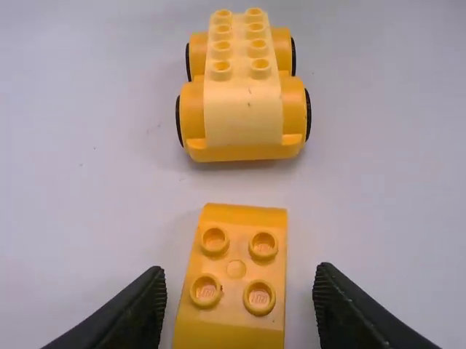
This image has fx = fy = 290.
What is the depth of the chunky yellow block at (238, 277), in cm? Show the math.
Real span ≈ 3.0 cm
Endpoints: (186, 276), (285, 278)
Span in pixels = √((285 − 186)² + (278 − 276)²) = 99 px
Distance from the camera = focal length × real span ÷ span in pixels = 290 × 3.0 ÷ 99 = 8.8 cm
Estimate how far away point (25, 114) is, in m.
0.173
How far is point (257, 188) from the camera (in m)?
0.133
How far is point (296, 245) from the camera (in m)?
0.115
